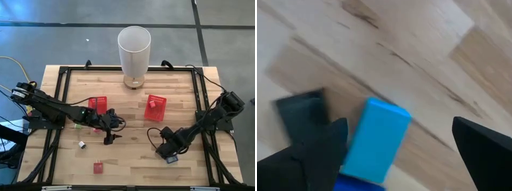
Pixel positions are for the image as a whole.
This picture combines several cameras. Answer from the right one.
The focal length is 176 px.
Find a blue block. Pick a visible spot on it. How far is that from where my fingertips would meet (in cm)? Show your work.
Where the fingertips would meet: pixel (404, 123), depth ~ 10.9 cm
Blue block: pixel (375, 139), depth ~ 13.3 cm
Ahead = object depth - fingertip depth = 13.3 - 10.9 = 2.4 cm
Right of the fingertips ~ -2.0 cm
Down from the fingertips ~ 1.6 cm
Total distance = sqrt(ahead**2 + right**2 + down**2) = sqrt(2.4**2 + (-2.0)**2 + 1.6**2) = 3.5 cm
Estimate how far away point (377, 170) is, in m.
0.138
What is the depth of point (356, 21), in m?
0.130
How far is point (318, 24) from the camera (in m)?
0.128
